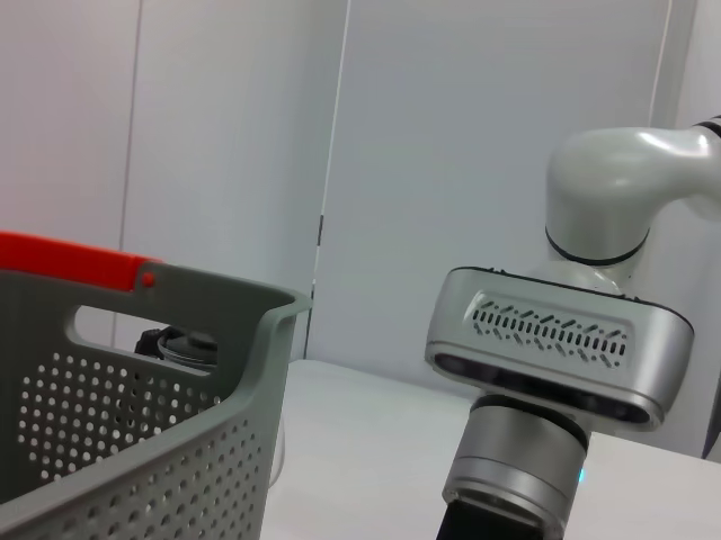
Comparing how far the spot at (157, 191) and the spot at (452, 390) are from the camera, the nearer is the spot at (157, 191).
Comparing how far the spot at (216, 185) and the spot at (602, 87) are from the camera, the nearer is the spot at (216, 185).
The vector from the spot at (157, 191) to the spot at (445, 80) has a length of four hundred twenty-nine millimetres.
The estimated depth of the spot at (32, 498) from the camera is one hundred ninety-five millimetres.
